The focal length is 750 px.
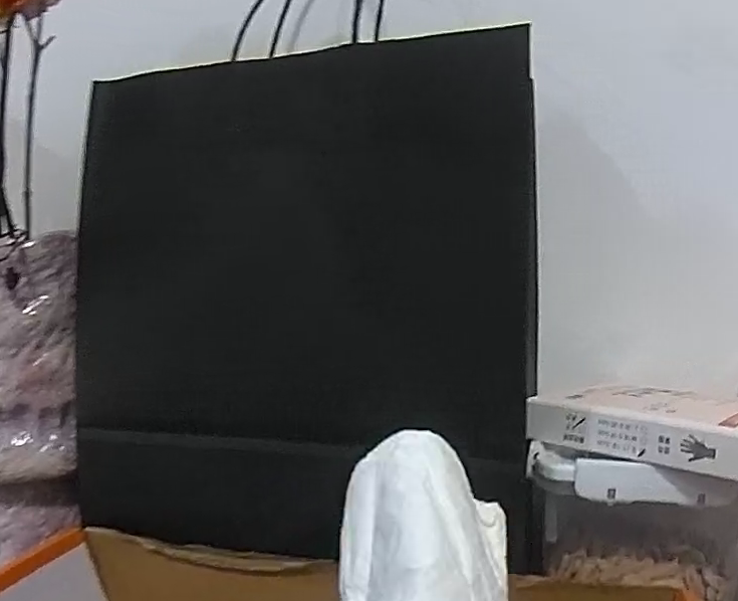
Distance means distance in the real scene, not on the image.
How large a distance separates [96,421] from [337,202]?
0.592 ft

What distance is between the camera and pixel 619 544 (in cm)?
33.2

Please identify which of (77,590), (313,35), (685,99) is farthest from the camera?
(313,35)

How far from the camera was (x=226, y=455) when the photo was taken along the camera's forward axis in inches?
14.55

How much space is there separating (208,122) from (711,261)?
0.950 ft

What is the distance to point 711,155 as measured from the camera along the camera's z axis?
0.404 meters

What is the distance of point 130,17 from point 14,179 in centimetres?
15.0

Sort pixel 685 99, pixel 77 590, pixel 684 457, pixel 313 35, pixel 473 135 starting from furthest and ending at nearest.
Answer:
1. pixel 313 35
2. pixel 685 99
3. pixel 77 590
4. pixel 473 135
5. pixel 684 457

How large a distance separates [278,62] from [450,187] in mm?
114

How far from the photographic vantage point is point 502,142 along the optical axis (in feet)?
1.039

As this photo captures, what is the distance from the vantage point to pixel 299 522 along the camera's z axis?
359mm

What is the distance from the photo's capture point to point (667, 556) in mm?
324

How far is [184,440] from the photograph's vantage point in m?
0.377

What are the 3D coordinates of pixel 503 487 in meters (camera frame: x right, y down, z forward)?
(0.061, 0.084, 0.325)

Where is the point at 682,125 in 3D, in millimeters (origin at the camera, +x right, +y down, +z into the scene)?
(180, -111, 408)

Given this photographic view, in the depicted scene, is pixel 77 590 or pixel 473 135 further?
pixel 77 590

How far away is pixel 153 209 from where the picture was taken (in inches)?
15.04

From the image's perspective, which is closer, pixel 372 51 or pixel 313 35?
pixel 372 51

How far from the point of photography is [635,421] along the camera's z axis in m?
0.316

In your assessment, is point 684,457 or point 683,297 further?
point 683,297

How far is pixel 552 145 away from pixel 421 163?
132 millimetres

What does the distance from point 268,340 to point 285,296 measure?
0.023 m

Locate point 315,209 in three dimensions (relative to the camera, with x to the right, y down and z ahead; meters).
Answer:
(-0.025, -0.044, 0.354)
